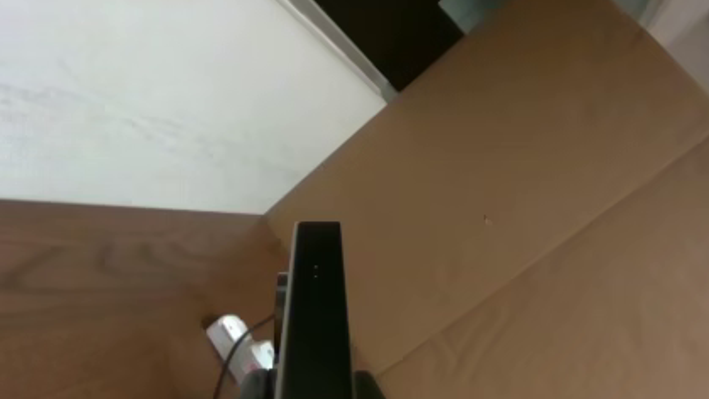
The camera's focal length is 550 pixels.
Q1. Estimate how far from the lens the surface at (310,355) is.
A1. 8.1 cm

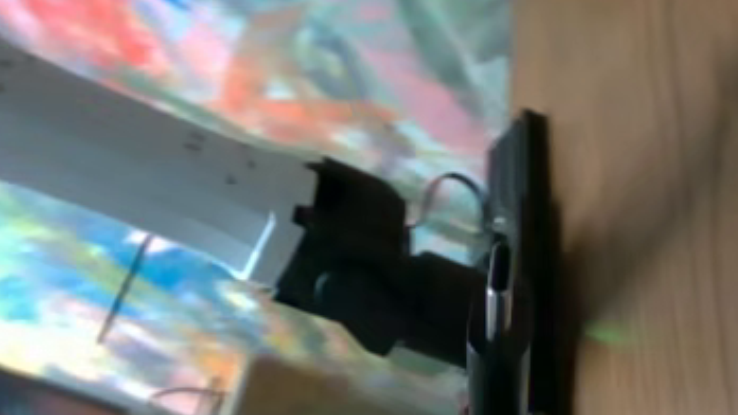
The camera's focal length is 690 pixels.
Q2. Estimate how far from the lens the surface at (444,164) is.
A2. 111.7 cm

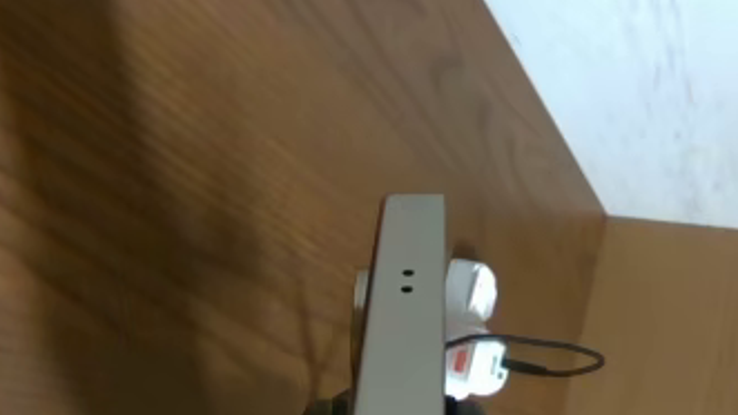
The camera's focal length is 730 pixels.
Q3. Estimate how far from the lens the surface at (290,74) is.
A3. 42.2 cm

